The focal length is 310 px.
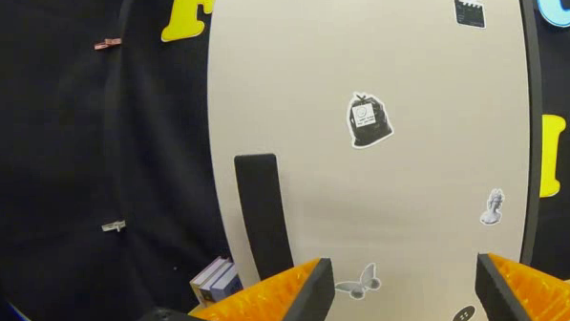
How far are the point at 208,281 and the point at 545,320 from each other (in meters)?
0.619

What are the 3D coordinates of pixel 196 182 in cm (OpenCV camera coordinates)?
(-28.1, 8.2, 95.0)

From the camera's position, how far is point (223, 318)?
0.343 ft

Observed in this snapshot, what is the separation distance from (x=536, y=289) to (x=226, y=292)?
58.4 cm

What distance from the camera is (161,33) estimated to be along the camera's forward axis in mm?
921

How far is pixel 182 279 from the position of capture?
104.5cm

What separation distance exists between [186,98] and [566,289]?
0.983 metres

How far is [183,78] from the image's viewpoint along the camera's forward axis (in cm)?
91.8

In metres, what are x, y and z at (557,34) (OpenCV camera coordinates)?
(0.803, -0.449, 0.613)

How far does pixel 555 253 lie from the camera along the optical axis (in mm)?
751

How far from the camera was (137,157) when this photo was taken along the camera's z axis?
97.3cm

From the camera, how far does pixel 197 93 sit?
91.3 cm

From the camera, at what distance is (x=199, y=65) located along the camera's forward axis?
0.898 metres

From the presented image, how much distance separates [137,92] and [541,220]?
1.424m

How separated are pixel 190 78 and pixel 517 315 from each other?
97.9 centimetres

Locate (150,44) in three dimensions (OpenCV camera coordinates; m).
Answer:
(-0.498, -0.410, 0.936)

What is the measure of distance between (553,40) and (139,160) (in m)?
1.404

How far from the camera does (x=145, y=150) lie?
0.969m
